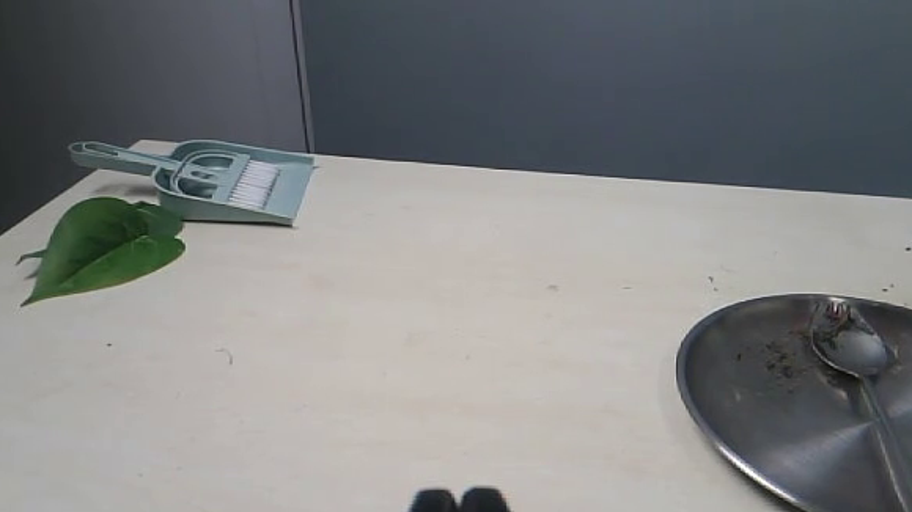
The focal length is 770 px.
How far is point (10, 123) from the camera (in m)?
1.190
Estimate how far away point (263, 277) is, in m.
0.530
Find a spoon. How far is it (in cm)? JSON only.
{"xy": [848, 344], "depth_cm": 44.4}
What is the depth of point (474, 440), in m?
0.393
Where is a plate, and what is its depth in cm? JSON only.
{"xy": [785, 416], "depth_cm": 40.4}
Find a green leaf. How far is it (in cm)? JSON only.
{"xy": [162, 220], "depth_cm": 58.7}
